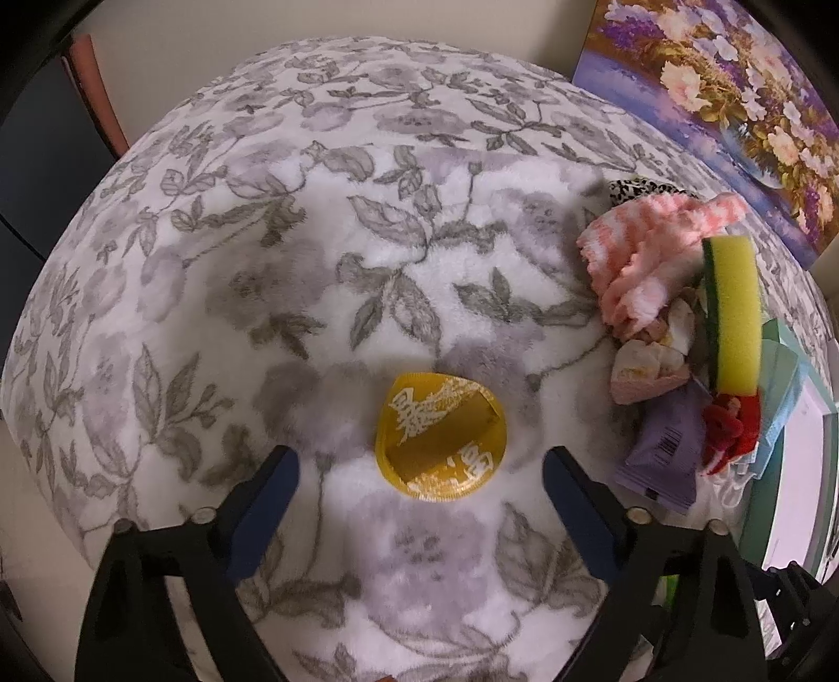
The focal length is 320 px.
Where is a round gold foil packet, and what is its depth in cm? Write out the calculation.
Location: (441, 436)
Endpoints: (378, 426), (504, 450)
Span in the image = √((504 - 378)² + (450 - 426)²) = 128 px
Actual span ≈ 4.9 cm
Distance from the camera = focal length × actual span / span in the image = 320 × 4.9 / 128 = 12.2 cm
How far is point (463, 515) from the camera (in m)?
0.124
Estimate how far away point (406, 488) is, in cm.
11.3
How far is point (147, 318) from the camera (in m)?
0.143
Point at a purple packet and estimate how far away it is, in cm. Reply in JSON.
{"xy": [659, 467], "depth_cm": 10.9}
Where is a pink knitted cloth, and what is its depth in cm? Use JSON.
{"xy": [642, 249], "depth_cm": 13.4}
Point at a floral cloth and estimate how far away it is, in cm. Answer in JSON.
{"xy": [351, 214], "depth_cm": 16.9}
